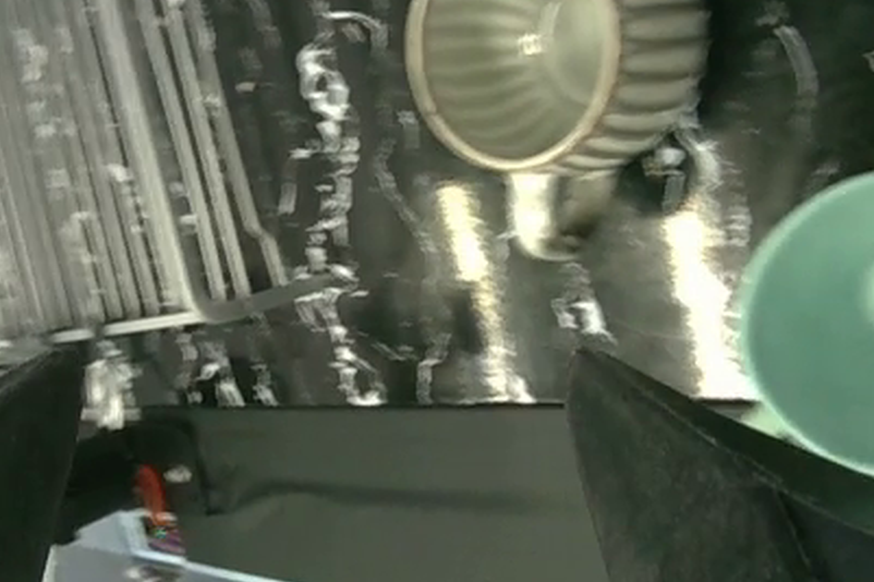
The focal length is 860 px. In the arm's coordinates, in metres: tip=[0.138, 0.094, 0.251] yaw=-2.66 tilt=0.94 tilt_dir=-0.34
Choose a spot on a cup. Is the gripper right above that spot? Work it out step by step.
Cup: at (556, 16)
Spot straight below the gripper: (767, 192)
Gap right in the image ≈ -0.090 m
Gap up in the image ≈ 0.067 m
Image right, in the arm's axes = (cos(yaw), sin(yaw)) = (cos(-2.66), sin(-2.66)) = (-0.886, -0.463)
Image up, in the arm's axes = (-sin(yaw), cos(yaw)) = (0.463, -0.886)
Move = gap right * image right + gap up * image up = -0.090 * (-0.886, -0.463) + 0.067 * (0.463, -0.886) = (0.111, -0.018) m
Goal = tip + move = (0.138, 0.094) + (0.111, -0.018) = (0.249, 0.076) m
Distance to move = sqrt(0.111^2 + (-0.018)^2) = 0.112 m
Lined up (within 0.02 m)? 0.112 >= 0.02, so no
